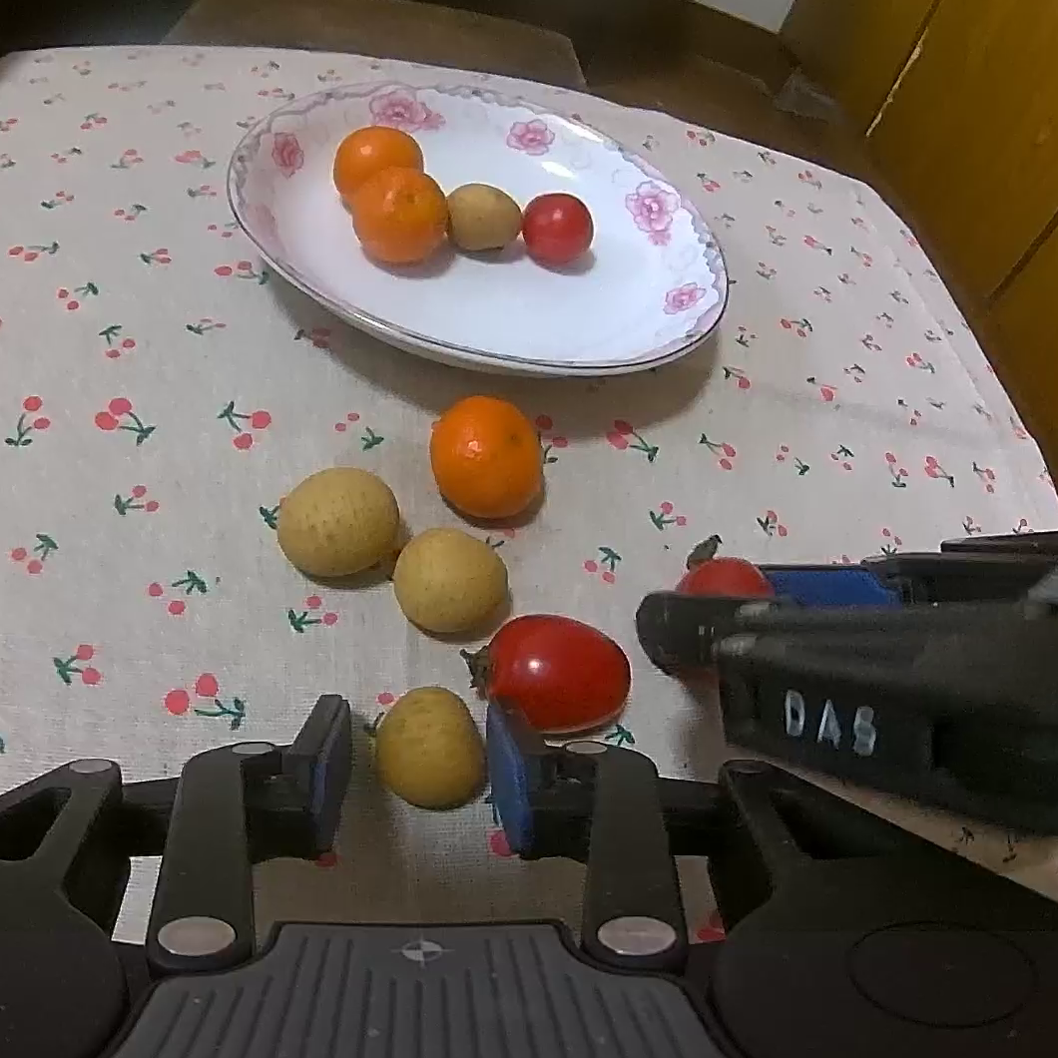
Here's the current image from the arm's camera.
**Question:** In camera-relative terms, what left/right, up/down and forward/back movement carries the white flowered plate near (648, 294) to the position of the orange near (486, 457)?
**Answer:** 2.8 inches left, 2.9 inches down, 2.7 inches back.

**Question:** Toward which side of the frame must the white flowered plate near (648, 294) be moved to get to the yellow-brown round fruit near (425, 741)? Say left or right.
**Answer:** Left.

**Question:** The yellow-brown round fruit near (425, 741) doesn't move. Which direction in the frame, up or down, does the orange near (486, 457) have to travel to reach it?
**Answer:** Down.

